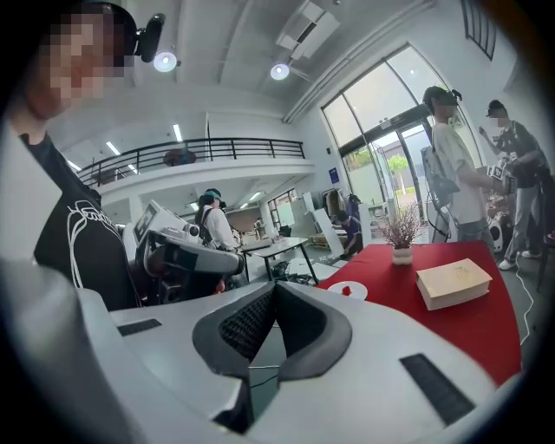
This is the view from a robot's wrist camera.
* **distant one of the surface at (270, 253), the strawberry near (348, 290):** the surface at (270, 253)
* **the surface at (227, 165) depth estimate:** 3.22 m
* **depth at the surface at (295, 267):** 2.41 m
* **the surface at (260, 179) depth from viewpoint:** 4.04 m
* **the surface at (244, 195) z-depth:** 5.22 m
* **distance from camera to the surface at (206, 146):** 3.20 m
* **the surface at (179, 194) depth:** 3.33 m
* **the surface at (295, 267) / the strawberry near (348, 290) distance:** 2.15 m
